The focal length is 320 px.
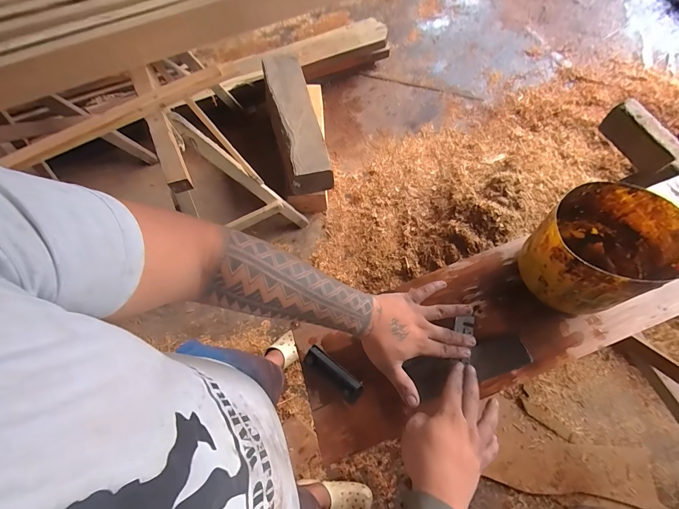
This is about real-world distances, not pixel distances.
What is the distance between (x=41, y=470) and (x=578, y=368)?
5.639ft

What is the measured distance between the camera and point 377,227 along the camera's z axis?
1.63 metres

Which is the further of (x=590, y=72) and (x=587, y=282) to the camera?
(x=590, y=72)

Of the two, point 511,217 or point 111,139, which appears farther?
point 111,139

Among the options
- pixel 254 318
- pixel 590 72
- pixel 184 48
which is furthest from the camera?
pixel 590 72

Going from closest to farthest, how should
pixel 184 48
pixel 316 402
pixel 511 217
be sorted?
pixel 316 402 → pixel 184 48 → pixel 511 217

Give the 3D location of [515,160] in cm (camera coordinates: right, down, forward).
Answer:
(84.2, -45.1, 152.9)

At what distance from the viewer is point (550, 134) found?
5.809 ft

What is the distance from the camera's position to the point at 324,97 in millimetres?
2074

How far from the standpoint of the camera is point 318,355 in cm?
53.2

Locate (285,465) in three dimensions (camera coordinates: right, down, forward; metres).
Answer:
(-0.070, 0.272, 0.412)

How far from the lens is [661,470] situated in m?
1.25

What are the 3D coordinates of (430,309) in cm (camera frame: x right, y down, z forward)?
(14.3, 8.6, 50.4)

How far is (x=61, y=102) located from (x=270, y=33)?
151.8cm

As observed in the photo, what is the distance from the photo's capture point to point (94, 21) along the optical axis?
90.3 centimetres

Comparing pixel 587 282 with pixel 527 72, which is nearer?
pixel 587 282

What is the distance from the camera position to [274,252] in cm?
40.8

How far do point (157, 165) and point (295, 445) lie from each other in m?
1.65

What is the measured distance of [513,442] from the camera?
1.26 m

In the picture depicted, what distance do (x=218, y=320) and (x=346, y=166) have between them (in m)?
1.08

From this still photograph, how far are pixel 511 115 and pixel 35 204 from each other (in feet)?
7.39

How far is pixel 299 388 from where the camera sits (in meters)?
1.38

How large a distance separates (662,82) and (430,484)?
271.8cm
